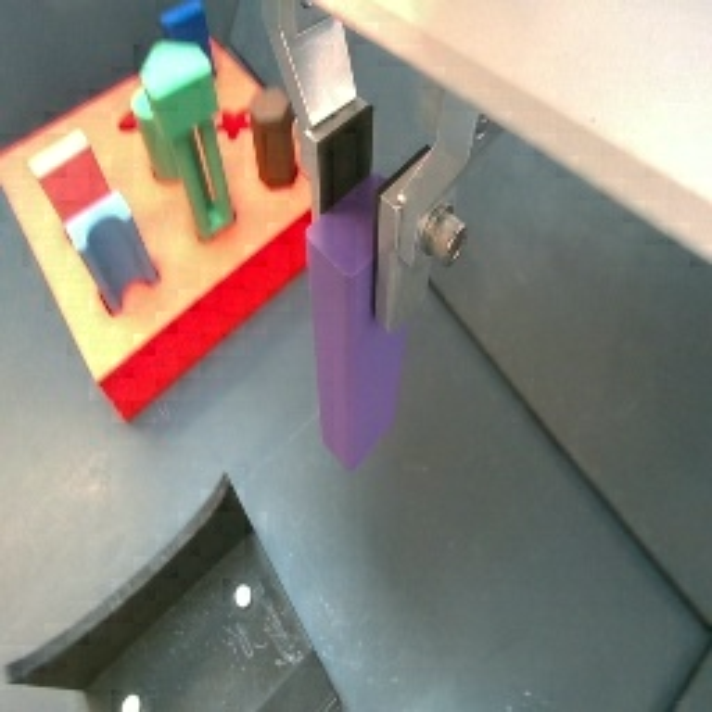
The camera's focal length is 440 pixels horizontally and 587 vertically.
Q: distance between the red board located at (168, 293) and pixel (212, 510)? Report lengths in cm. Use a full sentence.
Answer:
The straight-line distance between the red board located at (168, 293) and pixel (212, 510) is 14.3 cm.
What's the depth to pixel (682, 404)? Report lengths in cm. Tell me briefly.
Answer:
Pixel (682, 404) lies at roughly 27.5 cm from the camera.
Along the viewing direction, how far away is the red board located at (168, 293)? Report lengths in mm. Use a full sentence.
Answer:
The red board located at (168, 293) has a depth from the camera of 325 mm.
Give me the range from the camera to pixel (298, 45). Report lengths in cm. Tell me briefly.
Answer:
Along the camera's viewing axis, pixel (298, 45) is 12.3 cm out.
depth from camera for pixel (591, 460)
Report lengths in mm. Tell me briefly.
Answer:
The z-distance from the camera to pixel (591, 460) is 309 mm.
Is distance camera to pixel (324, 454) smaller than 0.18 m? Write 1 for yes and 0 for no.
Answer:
0
